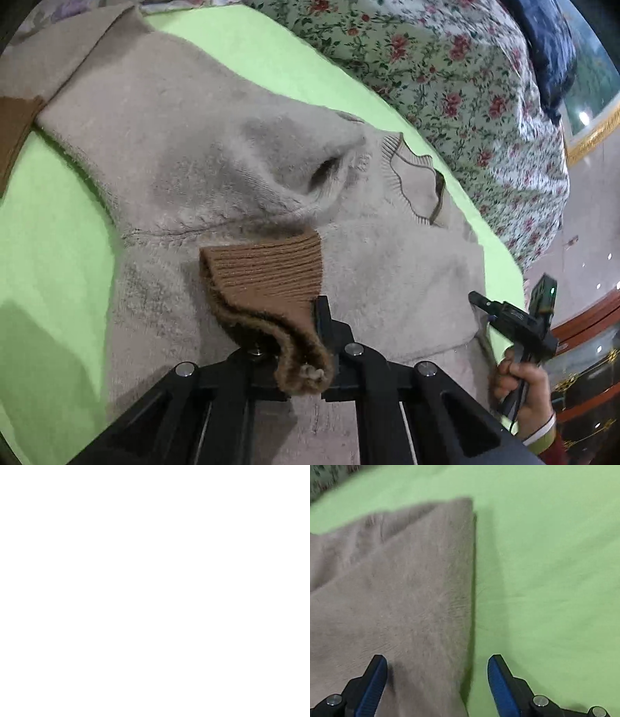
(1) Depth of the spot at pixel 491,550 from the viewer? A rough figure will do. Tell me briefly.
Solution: 14 centimetres, roughly.
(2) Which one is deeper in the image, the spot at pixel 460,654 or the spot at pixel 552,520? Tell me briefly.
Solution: The spot at pixel 552,520 is the farther one.
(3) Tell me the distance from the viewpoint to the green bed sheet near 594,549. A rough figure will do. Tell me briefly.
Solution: Close to 12 centimetres.
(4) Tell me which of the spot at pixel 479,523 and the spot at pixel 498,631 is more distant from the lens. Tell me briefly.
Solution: It's the spot at pixel 479,523.
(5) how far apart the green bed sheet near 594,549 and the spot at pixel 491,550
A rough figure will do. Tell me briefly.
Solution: They're about 7 centimetres apart.
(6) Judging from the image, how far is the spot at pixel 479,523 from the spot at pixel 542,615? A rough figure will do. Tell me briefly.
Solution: About 8 centimetres.
